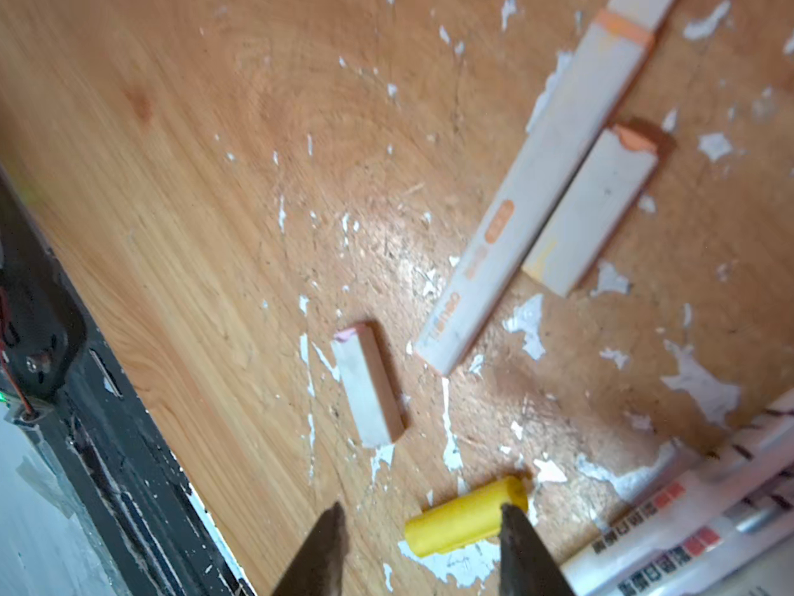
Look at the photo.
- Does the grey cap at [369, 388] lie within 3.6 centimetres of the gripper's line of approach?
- yes
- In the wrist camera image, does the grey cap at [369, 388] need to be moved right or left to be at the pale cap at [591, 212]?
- right
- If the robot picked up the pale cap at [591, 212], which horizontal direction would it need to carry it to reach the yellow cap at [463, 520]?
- left
